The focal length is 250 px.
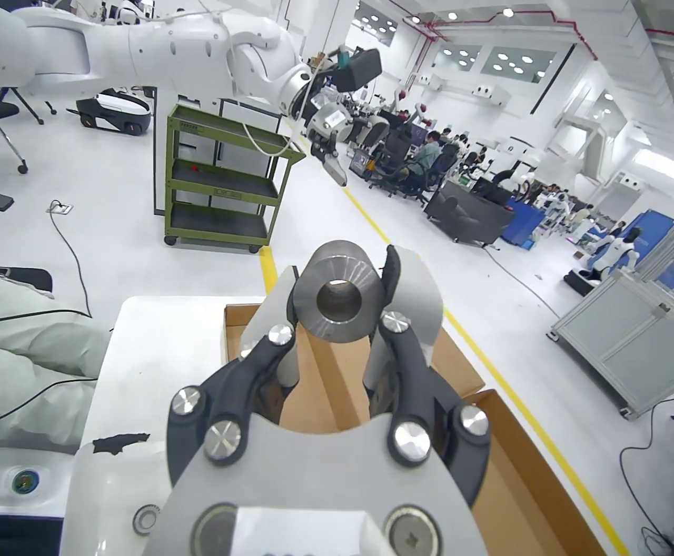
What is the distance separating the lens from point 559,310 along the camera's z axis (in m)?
2.785

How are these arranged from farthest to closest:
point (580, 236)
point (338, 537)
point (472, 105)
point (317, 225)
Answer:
point (472, 105)
point (580, 236)
point (317, 225)
point (338, 537)

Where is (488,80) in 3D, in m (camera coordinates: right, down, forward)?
(3.521, -4.099, 5.209)

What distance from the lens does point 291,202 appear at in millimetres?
2582

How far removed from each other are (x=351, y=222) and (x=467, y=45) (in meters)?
6.128

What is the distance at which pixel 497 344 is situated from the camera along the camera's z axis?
1.954m

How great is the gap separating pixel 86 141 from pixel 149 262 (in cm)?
192.8

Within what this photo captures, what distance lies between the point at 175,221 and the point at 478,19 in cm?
727.9

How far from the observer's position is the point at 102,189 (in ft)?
5.875

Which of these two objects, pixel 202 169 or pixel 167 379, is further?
pixel 202 169

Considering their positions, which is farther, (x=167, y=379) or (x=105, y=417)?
(x=167, y=379)

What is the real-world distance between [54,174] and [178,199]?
1034mm

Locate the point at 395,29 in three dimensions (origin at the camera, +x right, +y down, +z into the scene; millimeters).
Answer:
(1621, -5714, 5732)

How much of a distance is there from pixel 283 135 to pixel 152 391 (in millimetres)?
1627

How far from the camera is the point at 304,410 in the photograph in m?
0.495

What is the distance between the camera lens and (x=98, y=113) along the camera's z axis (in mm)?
2458

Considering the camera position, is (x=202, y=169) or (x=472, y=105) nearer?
(x=202, y=169)

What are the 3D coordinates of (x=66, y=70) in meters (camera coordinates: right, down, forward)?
(-0.364, -0.271, 0.307)

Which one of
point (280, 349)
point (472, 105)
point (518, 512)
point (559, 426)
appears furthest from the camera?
point (472, 105)

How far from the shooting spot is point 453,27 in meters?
5.489

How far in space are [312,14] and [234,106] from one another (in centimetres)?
500.2

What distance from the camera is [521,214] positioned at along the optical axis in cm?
378.7

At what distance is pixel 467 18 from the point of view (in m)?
4.999
